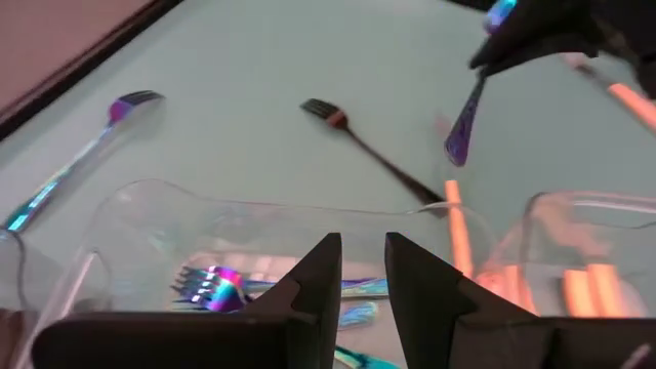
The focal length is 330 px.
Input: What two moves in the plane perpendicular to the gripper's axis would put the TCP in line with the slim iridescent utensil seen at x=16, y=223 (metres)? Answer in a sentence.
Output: Aligning the claw with the slim iridescent utensil seen at x=16, y=223 in the gripper's own frame takes 0.306 metres to the left and 0.082 metres down.
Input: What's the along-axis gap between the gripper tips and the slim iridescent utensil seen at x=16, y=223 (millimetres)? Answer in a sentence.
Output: The approach-axis offset between the TCP and the slim iridescent utensil seen at x=16, y=223 is 181 millimetres.
